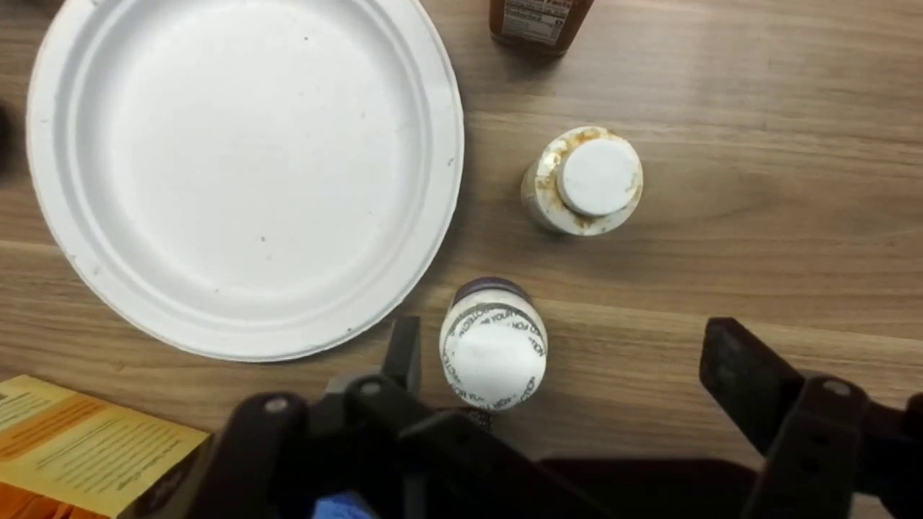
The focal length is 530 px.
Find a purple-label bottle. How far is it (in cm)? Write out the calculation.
Position in the image: (494, 354)
Edge pixels: (438, 344), (547, 344)
Span in pixels = 547 − 438 = 109 px
Real span ≈ 4.1 cm
Depth = focal length × real span ÷ span in pixels = 530 × 4.1 ÷ 109 = 19.9 cm
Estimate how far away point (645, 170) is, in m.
0.274
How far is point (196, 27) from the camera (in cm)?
26.8
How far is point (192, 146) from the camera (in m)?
0.278
